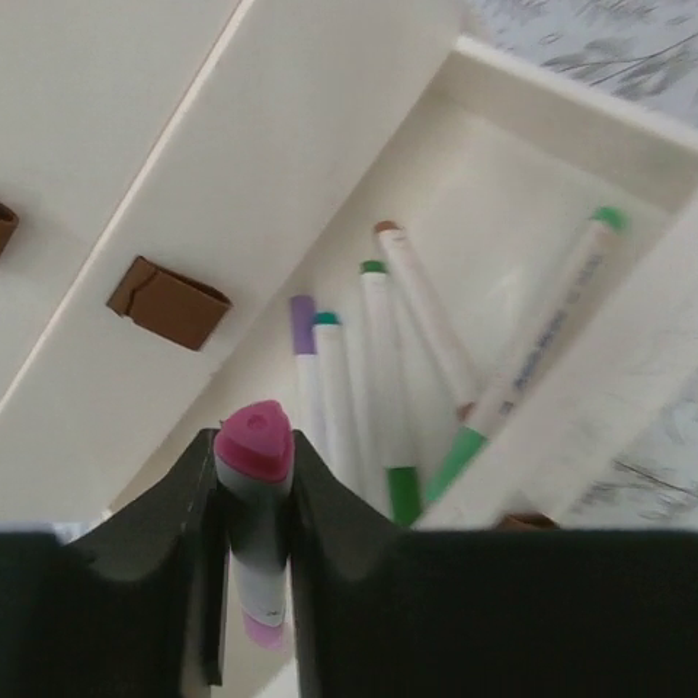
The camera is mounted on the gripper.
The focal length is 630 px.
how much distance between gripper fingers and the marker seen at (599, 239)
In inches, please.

Something like 5.9 inches.

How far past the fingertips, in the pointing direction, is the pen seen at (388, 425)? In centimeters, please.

Approximately 6.4 centimeters.

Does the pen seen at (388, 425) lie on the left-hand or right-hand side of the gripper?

The answer is right.

